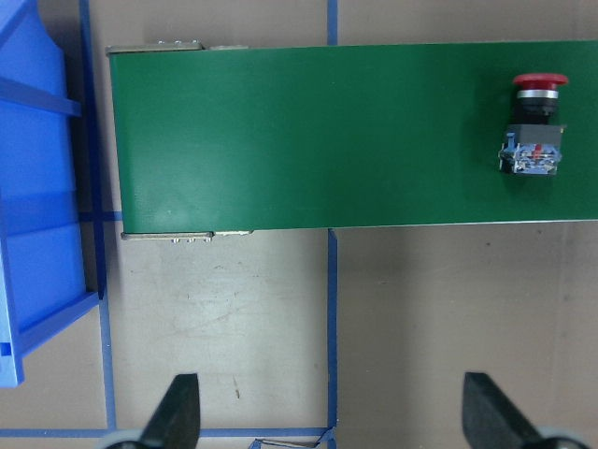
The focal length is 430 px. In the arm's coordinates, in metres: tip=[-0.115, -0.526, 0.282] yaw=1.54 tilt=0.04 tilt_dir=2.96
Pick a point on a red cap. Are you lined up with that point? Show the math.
Red cap: at (530, 81)
Spot straight below the gripper: (314, 260)
Error right in the picture ≈ 0.174 m
Error up in the picture ≈ 0.153 m
Picture right, in the arm's axes = (cos(yaw), sin(yaw)) = (cos(1.54), sin(1.54)) = (0.031, 1.000)
Picture up, in the arm's axes = (-sin(yaw), cos(yaw)) = (-1.000, 0.031)
Move = error right * picture right + error up * picture up = 0.174 * (0.031, 1.000) + 0.153 * (-1.000, 0.031) = (-0.148, 0.179) m
Target = tip + move = (-0.115, -0.526) + (-0.148, 0.179) = (-0.263, -0.347) m
Distance to move = sqrt((-0.148)^2 + 0.179^2) = 0.232 m
Lined up (within 0.02 m)? 0.232 >= 0.02, so no
